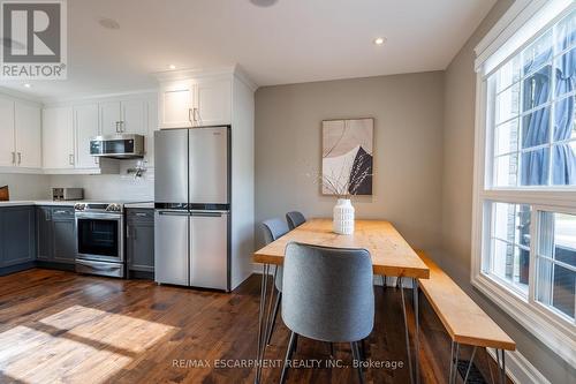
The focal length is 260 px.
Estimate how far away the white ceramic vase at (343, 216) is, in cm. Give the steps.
Endpoints: (343, 197), (343, 234)
Physical span ≈ 29.2 cm
Span in the image = 234 - 197 = 37 px
Depth = focal length · physical span / span in the image = 260 · 29.2 / 37 = 205.2 cm
